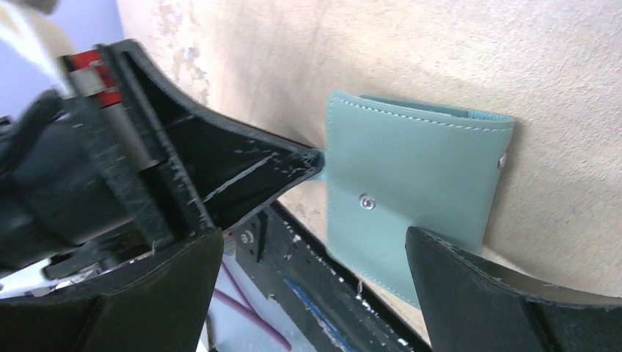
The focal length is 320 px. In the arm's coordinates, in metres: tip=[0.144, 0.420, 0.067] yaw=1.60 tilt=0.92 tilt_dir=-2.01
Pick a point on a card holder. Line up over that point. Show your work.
Card holder: pixel (415, 152)
Going straight down, the gripper lands at: (360, 212)
Error right in the picture ≈ 0.027 m
Error up in the picture ≈ 0.041 m
Picture right, in the arm's axes = (cos(yaw), sin(yaw)) = (cos(1.60), sin(1.60)) = (-0.029, 1.000)
Picture up, in the arm's axes = (-sin(yaw), cos(yaw)) = (-1.000, -0.029)
Move = error right · picture right + error up · picture up = 0.027 · (-0.029, 1.000) + 0.041 · (-1.000, -0.029) = (-0.042, 0.026) m
Goal = tip + move = (0.144, 0.420) + (-0.042, 0.026) = (0.102, 0.446) m
Distance to move = √((-0.042)² + 0.026²) = 0.049 m
Already lined up (within 0.02 m)? 0.049 ≥ 0.02, so no
